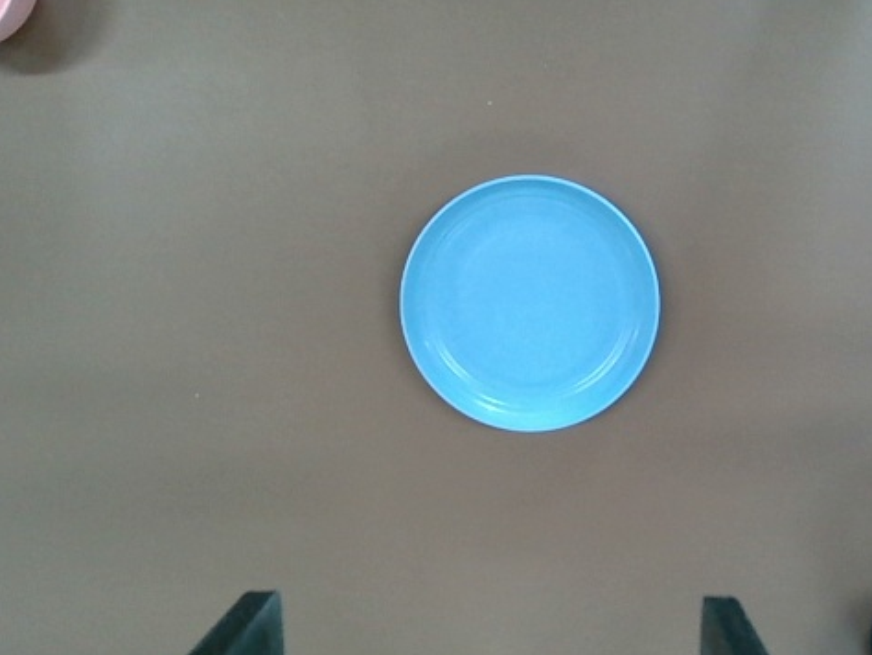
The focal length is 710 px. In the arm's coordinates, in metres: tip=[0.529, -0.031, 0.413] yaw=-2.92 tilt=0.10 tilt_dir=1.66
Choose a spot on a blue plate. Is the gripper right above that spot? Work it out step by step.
Blue plate: pixel (530, 287)
Spot straight below the gripper: (532, 319)
Offset right in the picture ≈ -0.001 m
Offset up in the picture ≈ 0.026 m
Picture right, in the arm's axes = (cos(yaw), sin(yaw)) = (cos(-2.92), sin(-2.92)) = (-0.976, -0.220)
Picture up, in the arm's axes = (-sin(yaw), cos(yaw)) = (0.220, -0.976)
Move = offset right × picture right + offset up × picture up = -0.001 × (-0.976, -0.220) + 0.026 × (0.220, -0.976) = (0.007, -0.025) m
New position = tip + move = (0.529, -0.031) + (0.007, -0.025) = (0.536, -0.056) m
Distance to move = √(0.007² + (-0.025)²) = 0.026 m
Lined up (within 0.02 m)? 0.026 ≥ 0.02, so no
